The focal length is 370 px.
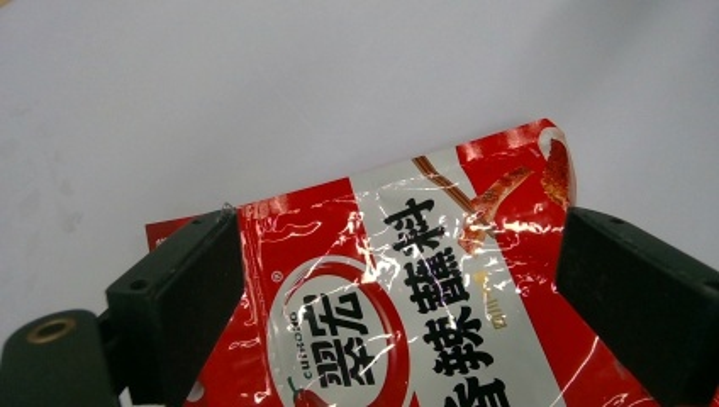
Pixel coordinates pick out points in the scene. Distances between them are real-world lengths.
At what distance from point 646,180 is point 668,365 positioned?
167 mm

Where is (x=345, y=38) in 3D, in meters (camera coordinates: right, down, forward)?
(-0.010, -0.108, 0.238)

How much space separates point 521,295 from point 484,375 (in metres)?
0.038

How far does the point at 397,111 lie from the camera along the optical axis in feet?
0.713

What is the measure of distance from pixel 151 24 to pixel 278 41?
9.2 centimetres

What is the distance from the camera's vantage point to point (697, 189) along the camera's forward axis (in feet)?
0.630

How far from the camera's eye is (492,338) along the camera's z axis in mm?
161

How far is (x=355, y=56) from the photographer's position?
0.764ft

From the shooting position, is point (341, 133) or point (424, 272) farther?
point (341, 133)

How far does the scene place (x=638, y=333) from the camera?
0.072 metres

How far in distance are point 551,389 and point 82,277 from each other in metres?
0.231

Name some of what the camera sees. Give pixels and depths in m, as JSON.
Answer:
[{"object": "red packet", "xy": [407, 297], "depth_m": 0.174}]

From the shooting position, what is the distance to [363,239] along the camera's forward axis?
18.5 centimetres

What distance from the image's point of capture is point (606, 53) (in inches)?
8.87

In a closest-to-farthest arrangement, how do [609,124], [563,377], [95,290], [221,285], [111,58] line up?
[221,285]
[563,377]
[95,290]
[609,124]
[111,58]

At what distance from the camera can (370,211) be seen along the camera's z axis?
19.0 centimetres

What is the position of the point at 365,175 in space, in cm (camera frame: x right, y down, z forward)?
(0.3, -1.5, 19.5)

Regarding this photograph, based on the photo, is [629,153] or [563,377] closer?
[563,377]
